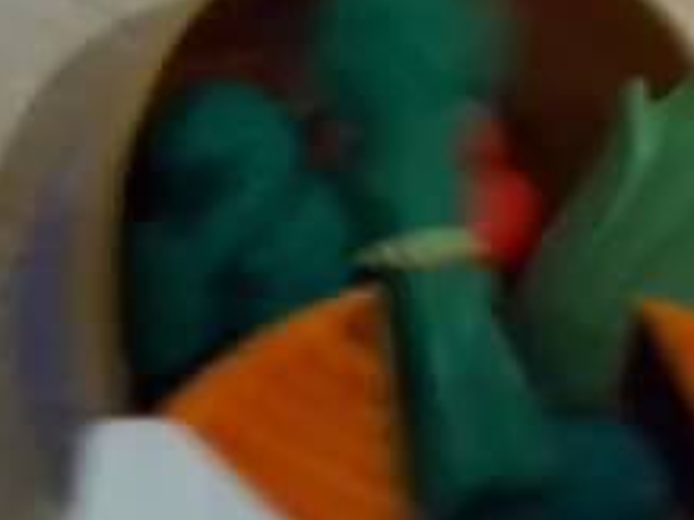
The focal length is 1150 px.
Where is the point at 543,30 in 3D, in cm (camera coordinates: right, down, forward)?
(3.9, -4.6, 24.0)

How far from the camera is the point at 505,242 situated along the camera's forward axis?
0.243m

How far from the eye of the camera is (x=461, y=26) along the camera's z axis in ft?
0.692

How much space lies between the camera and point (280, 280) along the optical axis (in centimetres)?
20.5

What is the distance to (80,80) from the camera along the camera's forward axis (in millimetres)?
274

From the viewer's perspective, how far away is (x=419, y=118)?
20.7cm

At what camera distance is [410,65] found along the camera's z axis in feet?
0.678

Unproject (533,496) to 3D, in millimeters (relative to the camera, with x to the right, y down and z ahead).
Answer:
(34, 44, 217)

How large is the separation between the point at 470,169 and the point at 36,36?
0.115 meters

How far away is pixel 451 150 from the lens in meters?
0.210

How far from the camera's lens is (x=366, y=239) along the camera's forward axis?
0.695 ft

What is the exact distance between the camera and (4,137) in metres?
0.263

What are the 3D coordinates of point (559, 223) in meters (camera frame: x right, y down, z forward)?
(0.042, -0.007, 0.236)
